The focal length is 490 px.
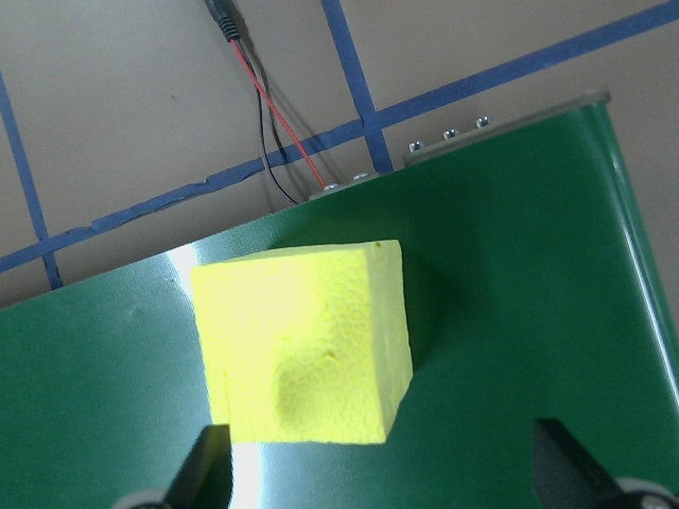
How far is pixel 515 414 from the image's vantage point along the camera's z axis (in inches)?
7.99

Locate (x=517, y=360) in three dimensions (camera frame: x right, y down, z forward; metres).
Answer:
(0.071, 0.044, 0.202)

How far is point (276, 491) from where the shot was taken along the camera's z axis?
0.226 m

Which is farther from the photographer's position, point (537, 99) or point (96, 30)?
point (96, 30)

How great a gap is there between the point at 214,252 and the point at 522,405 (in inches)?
5.83

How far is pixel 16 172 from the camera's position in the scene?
1.095 ft

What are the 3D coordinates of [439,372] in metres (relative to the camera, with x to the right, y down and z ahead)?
(0.041, 0.051, 0.209)

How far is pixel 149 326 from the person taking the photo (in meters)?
0.235

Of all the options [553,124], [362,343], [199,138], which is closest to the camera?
[362,343]

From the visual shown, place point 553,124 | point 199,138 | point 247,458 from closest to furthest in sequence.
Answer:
point 553,124, point 247,458, point 199,138

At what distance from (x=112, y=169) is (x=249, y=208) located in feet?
0.321

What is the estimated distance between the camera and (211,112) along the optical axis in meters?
0.295

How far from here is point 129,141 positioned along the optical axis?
31.0 cm

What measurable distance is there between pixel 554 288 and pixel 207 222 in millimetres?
201

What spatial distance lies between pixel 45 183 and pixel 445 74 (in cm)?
26.8

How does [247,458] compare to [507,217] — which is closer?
[507,217]

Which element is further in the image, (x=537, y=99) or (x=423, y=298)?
(x=537, y=99)

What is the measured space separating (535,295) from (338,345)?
93 mm

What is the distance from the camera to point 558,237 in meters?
0.195

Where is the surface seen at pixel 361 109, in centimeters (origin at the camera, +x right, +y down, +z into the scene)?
(1.0, -8.0, 27.3)

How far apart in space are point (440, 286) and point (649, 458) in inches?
4.16

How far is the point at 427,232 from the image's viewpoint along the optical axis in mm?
206

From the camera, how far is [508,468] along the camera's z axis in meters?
0.204
